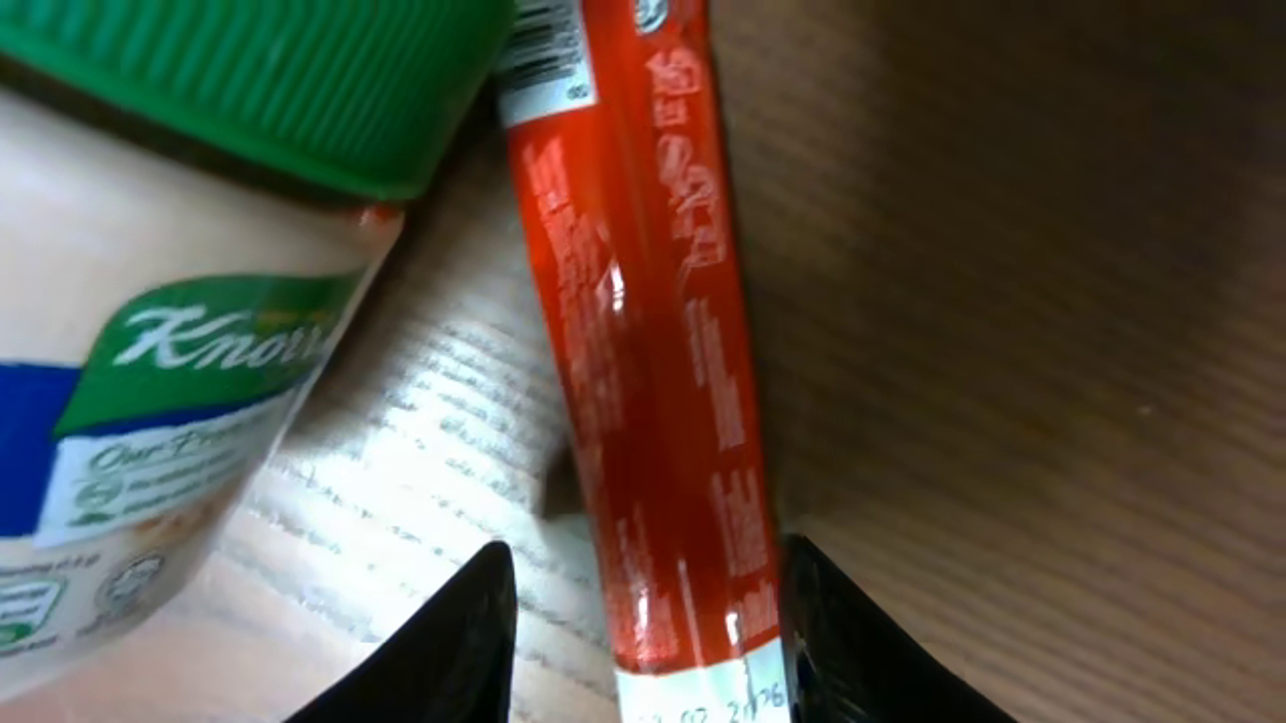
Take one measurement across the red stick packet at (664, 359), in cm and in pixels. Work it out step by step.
True size ≈ 2.8 cm
Edge pixels: (558, 374), (748, 349)
Size in the image = √((748 - 558)² + (374 - 349)²) = 192 px
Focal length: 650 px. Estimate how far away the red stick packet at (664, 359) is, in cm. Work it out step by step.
Depth = focal length · true size / size in the image = 650 · 2.8 / 192 = 9.5 cm
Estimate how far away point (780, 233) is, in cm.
9.8
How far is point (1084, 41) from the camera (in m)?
0.092
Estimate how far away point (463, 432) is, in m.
0.106
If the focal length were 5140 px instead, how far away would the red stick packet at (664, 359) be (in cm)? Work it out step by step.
Depth = focal length · true size / size in the image = 5140 · 2.8 / 192 = 75.0 cm
